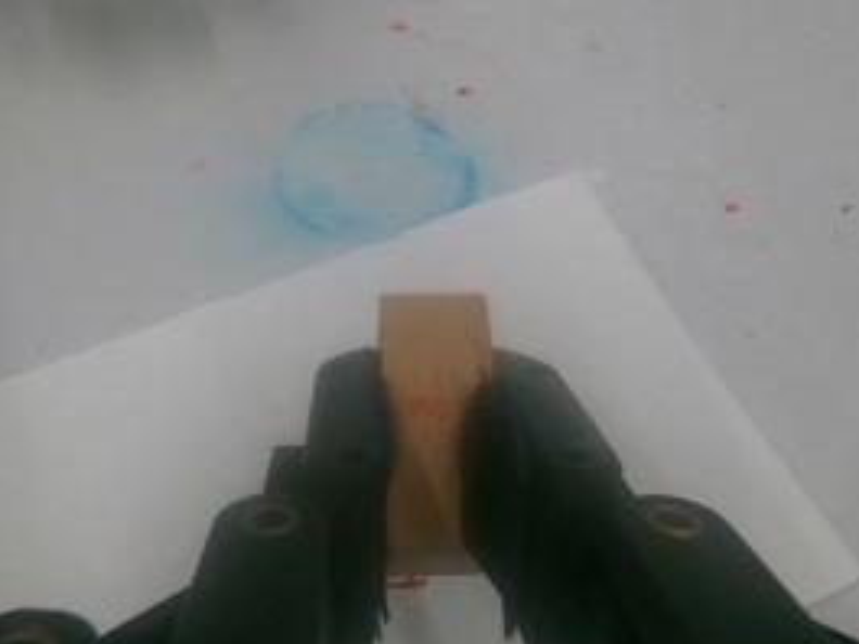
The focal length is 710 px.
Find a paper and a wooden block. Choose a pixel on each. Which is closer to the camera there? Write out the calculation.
Paper: at (174, 424), depth ≈ 13.9 cm
Wooden block: at (431, 427), depth ≈ 10.0 cm
Comparison: 10.0 < 13.9
Closer: wooden block
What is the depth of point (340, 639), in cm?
7.8
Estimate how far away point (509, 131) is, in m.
0.18
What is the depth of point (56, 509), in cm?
13.1
